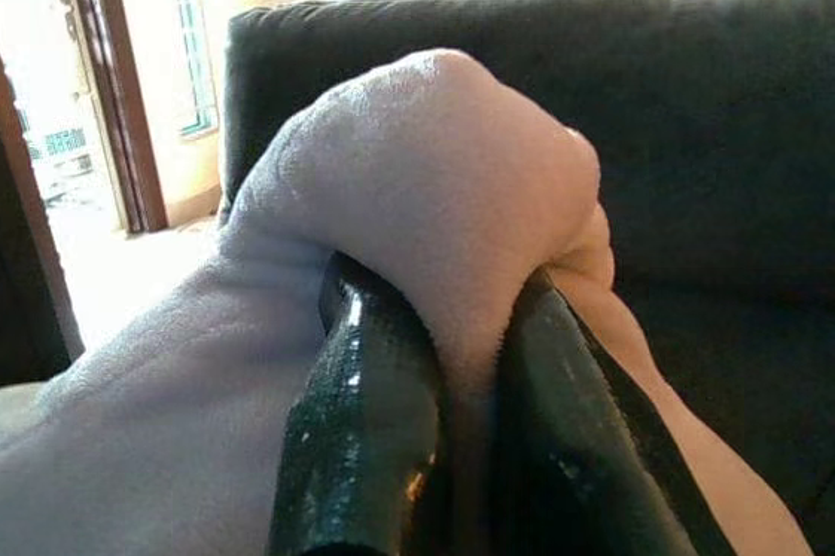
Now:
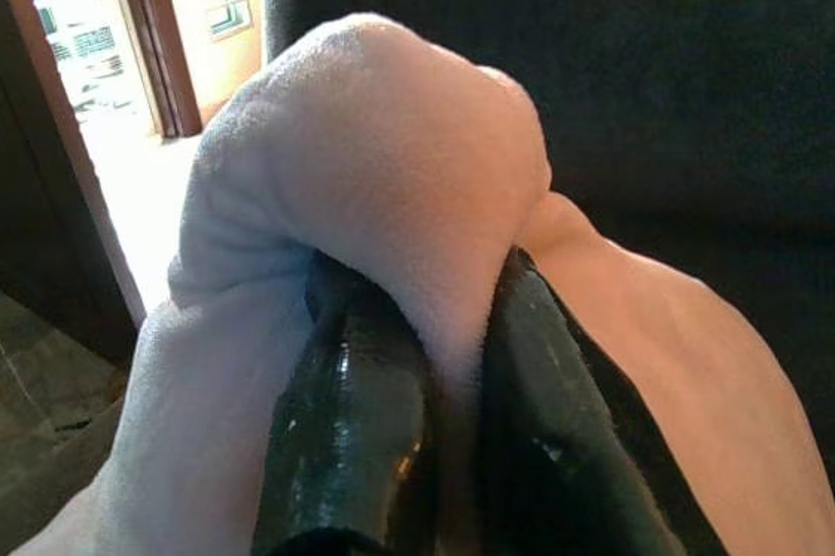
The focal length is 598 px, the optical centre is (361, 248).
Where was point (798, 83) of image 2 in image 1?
[655, 152]
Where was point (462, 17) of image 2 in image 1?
hidden
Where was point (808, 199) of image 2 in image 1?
[677, 248]
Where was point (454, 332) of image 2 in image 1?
moved
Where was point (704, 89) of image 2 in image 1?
hidden
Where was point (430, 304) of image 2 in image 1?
moved
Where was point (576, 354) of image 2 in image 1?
on the gripper
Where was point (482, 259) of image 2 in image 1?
moved
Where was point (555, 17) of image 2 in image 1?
hidden
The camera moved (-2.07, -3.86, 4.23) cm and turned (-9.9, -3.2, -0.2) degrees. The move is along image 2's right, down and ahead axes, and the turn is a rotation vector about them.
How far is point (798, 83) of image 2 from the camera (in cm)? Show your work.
Match in image 1: (655, 152)
Lens distortion: small
Corrected for the turn = (655, 152) rotated by (9.9, 3.2, 0.2) degrees = (713, 38)
Shift in x = 713 - 798 = -85 px
Pixels from centre = 713 - 361 = 352 px
Depth = (focal length · move right - pixels from centre · move ahead) / shift = (598 · (-2.07) - 352 · 4.23) / (-85) = (-1237.86 - 1488.96) / (-85) = -2726.82 / (-85) = 32.1 cm
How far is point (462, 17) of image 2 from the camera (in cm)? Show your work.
Match in image 1: hidden, so can't triangulate
Estimated depth ≈ 39.9 cm
